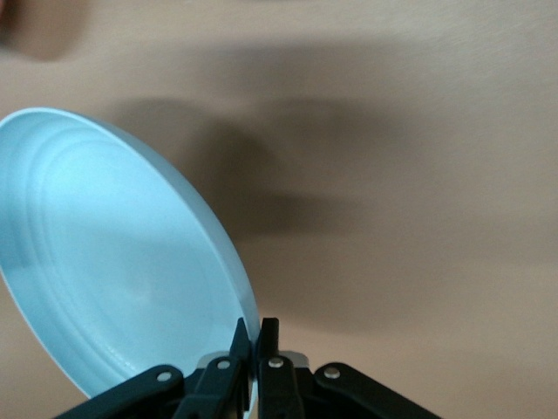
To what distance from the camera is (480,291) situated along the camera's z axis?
0.848 ft

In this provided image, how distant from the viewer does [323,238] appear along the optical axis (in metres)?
0.271

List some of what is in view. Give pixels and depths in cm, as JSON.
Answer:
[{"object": "blue plate", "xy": [113, 262], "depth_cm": 18.7}]

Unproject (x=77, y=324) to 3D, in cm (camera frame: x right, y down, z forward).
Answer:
(-12.4, 6.9, 20.3)

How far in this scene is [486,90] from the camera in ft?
0.666

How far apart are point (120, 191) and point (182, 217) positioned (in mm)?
35

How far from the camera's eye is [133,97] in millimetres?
258

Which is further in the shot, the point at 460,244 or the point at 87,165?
the point at 460,244

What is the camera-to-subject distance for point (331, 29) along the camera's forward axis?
0.208 m

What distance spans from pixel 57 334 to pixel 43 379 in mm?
361

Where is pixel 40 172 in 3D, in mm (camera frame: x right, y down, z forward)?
(-119, -19, 165)

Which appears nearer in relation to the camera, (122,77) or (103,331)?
(103,331)

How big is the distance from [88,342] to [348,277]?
0.627 ft

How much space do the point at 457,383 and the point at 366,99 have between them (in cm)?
26.4

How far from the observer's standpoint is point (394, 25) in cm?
20.0

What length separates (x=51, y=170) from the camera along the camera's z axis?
0.164 metres

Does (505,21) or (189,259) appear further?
(505,21)

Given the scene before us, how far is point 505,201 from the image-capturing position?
0.228m
